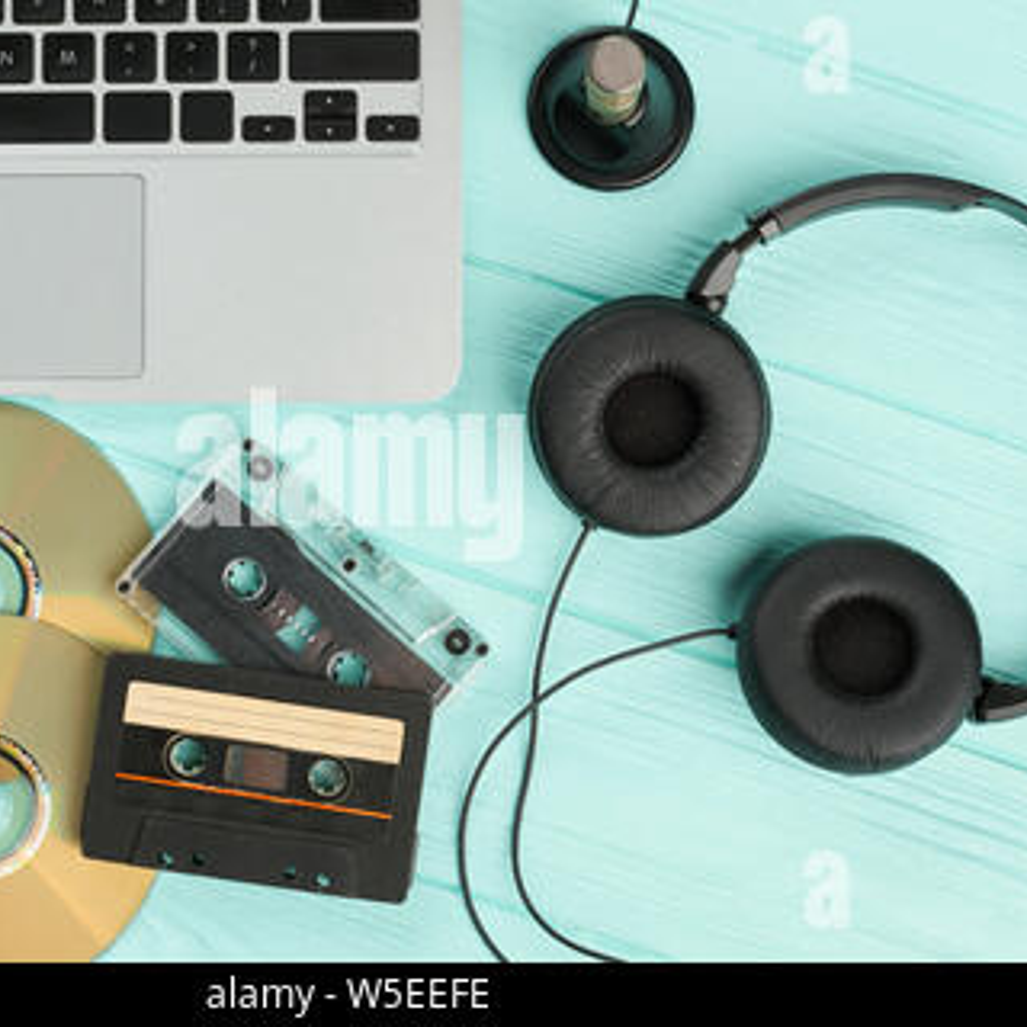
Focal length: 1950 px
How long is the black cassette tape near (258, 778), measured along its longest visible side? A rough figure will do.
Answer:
102 mm.
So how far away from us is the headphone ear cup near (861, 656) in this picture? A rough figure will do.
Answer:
583 mm.
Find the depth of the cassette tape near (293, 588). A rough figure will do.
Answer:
621 mm.
